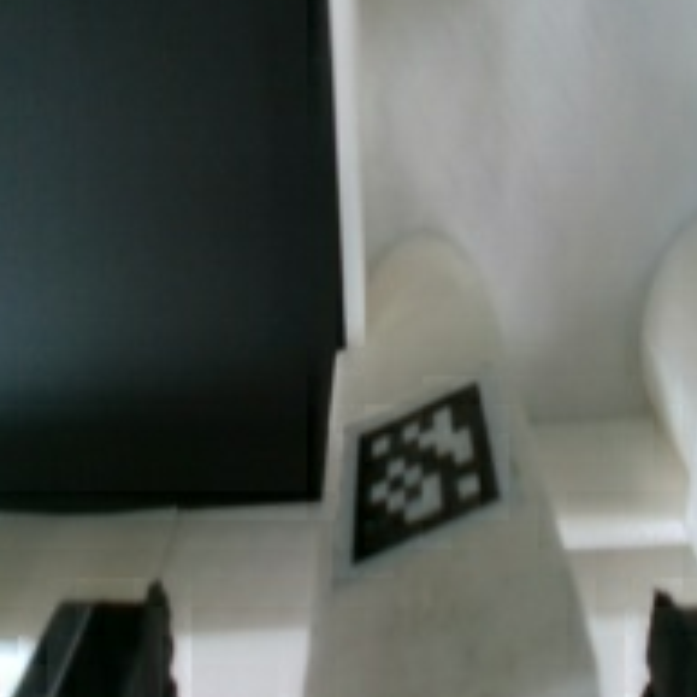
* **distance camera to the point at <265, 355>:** 14.4 cm
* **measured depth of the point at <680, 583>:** 12.0 cm
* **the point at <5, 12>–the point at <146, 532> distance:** 7.5 cm
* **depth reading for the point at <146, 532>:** 14.9 cm
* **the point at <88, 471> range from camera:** 15.4 cm
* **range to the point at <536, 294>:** 13.5 cm
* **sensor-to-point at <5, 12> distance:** 12.9 cm
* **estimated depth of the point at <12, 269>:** 14.2 cm
